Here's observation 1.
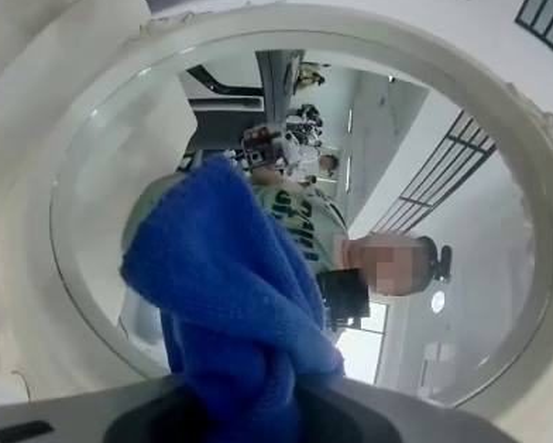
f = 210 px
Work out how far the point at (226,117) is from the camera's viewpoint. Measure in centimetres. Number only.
96.3

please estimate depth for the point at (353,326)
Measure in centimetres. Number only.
45.4

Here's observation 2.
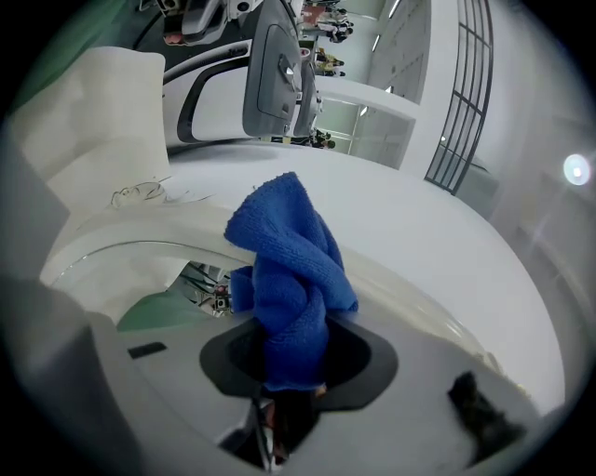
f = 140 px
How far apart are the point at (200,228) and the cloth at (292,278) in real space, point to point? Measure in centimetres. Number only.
12.2

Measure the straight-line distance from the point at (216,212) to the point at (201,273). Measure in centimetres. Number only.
131.8

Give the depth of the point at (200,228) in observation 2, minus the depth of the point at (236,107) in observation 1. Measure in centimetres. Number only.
-77.6

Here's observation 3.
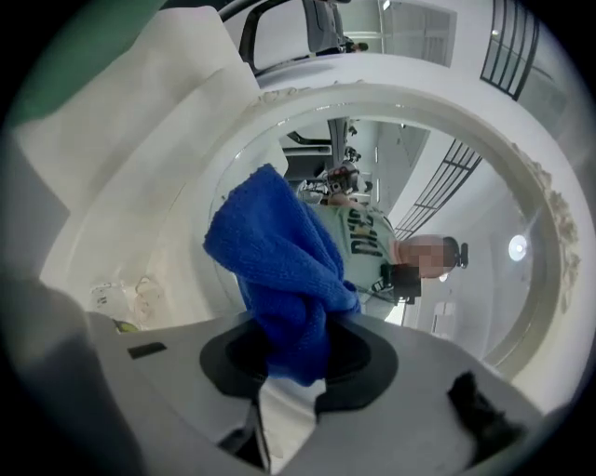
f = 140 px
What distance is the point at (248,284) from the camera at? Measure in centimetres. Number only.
7.4

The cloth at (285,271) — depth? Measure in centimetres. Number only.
7.2

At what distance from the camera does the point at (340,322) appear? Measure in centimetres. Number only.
7.5

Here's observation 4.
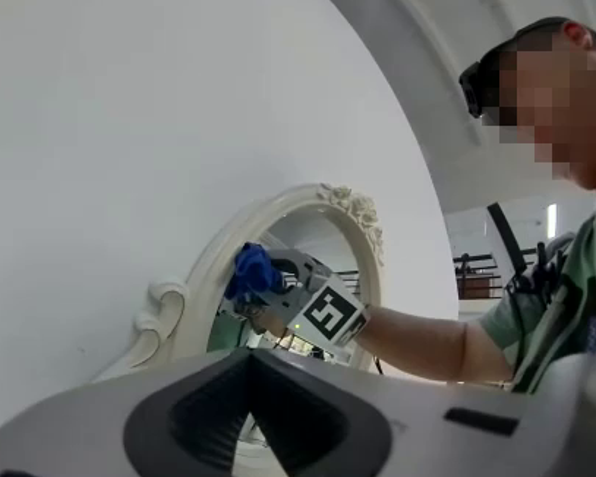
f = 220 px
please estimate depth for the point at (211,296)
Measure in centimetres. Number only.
29.9

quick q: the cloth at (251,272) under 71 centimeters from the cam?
Yep.

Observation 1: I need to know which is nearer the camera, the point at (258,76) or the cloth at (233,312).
cloth at (233,312)

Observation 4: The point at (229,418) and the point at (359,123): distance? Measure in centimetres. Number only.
92.9

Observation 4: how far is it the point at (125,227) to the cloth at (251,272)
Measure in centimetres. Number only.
20.2

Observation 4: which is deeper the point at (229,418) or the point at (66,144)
point at (66,144)

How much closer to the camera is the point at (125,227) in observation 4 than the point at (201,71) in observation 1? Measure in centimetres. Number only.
50.3

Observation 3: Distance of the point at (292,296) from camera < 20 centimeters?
Yep.

